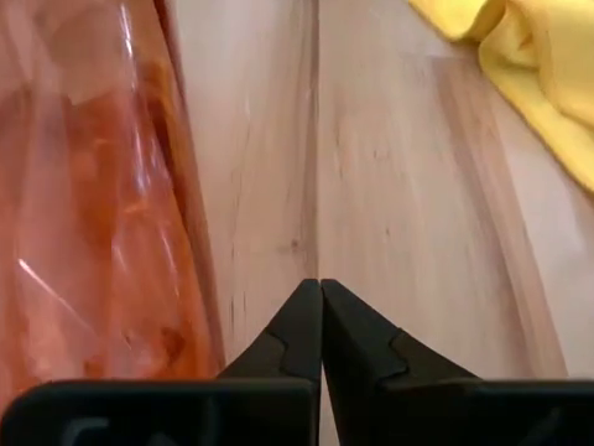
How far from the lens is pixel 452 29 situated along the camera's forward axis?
0.763ft

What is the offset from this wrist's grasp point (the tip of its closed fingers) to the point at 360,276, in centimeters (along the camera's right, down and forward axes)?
(1.7, 0.2, 4.9)

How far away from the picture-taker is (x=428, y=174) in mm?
188

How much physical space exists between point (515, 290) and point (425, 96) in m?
0.11

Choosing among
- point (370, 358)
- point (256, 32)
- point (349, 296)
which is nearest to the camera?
point (370, 358)

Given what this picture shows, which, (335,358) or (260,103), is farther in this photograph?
(260,103)

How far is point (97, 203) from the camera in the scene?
15.3cm

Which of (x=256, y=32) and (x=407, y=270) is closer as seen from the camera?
(x=407, y=270)

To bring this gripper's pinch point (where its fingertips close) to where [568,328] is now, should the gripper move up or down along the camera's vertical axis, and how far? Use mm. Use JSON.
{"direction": "down", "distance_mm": 22}

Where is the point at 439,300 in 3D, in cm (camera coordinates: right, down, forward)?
(5.5, 3.0, 15.7)

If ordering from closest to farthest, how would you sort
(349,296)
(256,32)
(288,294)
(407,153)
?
(349,296)
(288,294)
(407,153)
(256,32)

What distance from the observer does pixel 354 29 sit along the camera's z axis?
235 millimetres

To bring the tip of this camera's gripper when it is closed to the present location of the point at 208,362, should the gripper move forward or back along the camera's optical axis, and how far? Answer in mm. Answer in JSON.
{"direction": "forward", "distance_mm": 26}

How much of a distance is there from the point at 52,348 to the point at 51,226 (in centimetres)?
4.5

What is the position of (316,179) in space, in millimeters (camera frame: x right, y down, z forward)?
(8, -19, 179)

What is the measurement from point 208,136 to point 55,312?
0.315 feet

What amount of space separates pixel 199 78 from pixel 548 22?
0.17 metres

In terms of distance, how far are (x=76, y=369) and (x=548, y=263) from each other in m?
0.18

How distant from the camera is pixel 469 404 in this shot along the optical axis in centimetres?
3.8

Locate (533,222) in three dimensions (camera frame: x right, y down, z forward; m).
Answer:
(0.105, 0.000, 0.180)

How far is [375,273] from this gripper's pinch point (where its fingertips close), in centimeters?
5.5

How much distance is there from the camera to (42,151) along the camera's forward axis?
0.16 meters

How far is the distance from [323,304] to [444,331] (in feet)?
0.27

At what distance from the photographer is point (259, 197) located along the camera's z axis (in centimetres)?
17.1

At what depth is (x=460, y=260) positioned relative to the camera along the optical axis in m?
0.17

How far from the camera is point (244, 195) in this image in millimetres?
171

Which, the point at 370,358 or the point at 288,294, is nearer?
the point at 370,358
